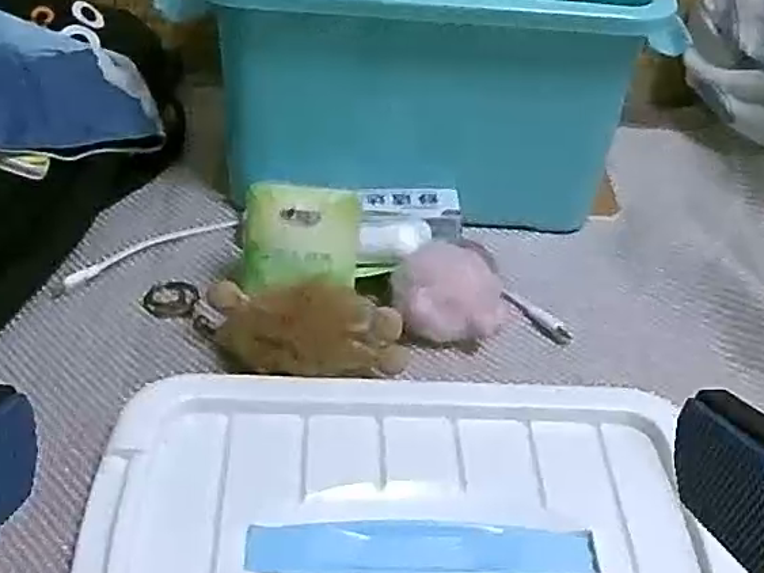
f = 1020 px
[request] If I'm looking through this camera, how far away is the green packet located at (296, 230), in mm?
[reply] It's about 484 millimeters away.
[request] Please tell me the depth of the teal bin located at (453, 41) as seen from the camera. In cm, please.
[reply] 53.0 centimeters, roughly.
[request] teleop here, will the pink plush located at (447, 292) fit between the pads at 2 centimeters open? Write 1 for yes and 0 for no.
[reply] 0
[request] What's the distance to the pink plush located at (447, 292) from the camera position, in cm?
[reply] Somewhere near 49.4 centimeters.
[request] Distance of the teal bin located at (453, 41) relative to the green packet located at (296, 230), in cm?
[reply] approx 13.2 centimeters
